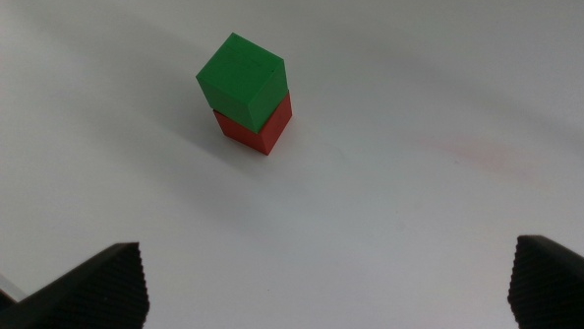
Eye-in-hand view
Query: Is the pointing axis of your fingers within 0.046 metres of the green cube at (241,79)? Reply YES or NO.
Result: NO.
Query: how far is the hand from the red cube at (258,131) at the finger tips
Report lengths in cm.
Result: 27.2 centimetres.
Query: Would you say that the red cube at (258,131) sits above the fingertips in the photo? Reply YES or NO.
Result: YES.
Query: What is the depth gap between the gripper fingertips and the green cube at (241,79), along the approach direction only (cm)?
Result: 23.6 centimetres.
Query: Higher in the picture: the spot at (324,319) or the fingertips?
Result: The fingertips.
